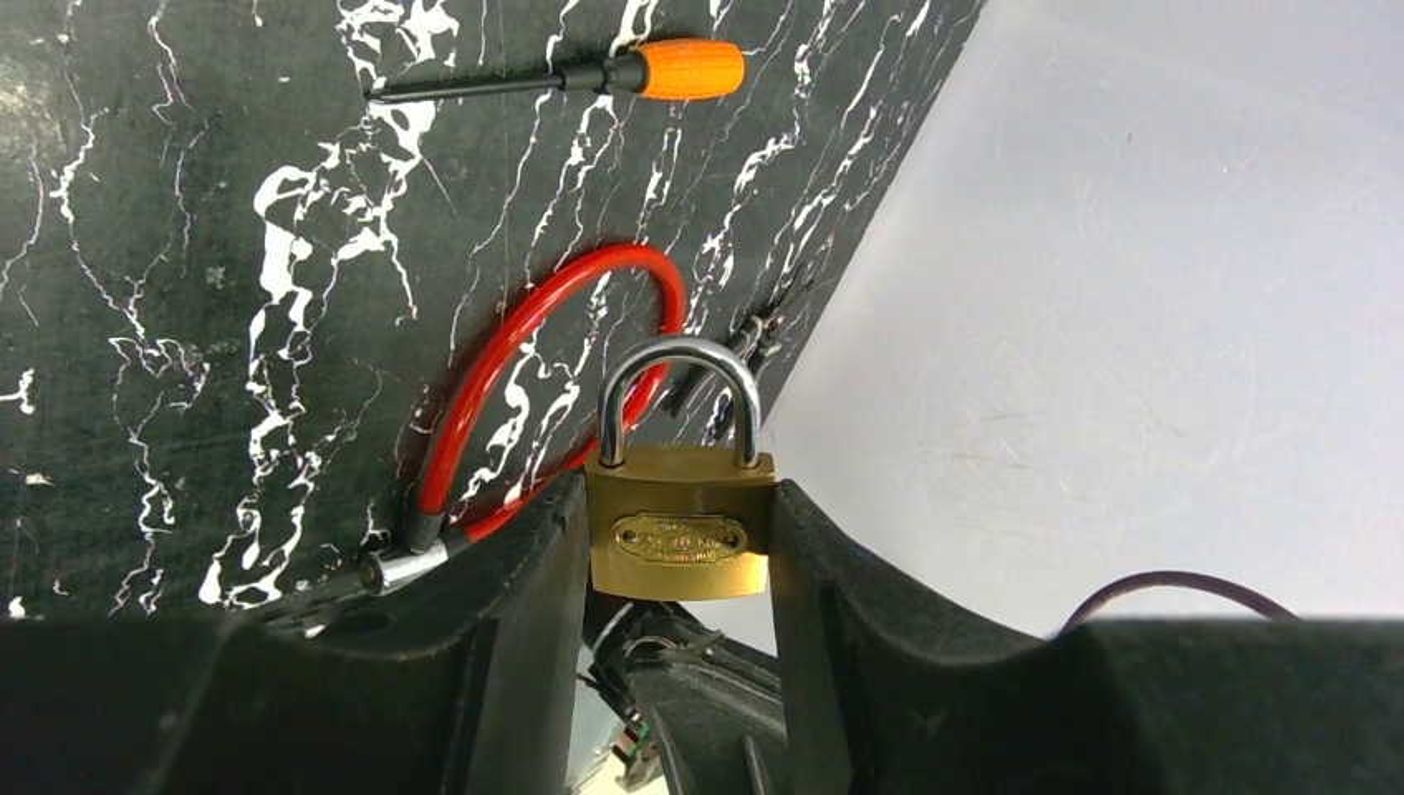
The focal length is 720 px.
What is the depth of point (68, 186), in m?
0.196
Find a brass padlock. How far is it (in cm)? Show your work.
Position in the image: (679, 496)
Edge pixels: (585, 468), (772, 468)
Apparent span = 772 − 585 = 187 px
Actual span ≈ 3.7 cm
Distance = focal length × actual span ÷ apparent span = 720 × 3.7 ÷ 187 = 14.2 cm
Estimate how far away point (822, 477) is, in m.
0.753
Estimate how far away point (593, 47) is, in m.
0.308
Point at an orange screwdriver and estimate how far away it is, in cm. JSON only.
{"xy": [674, 70], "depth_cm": 32.3}
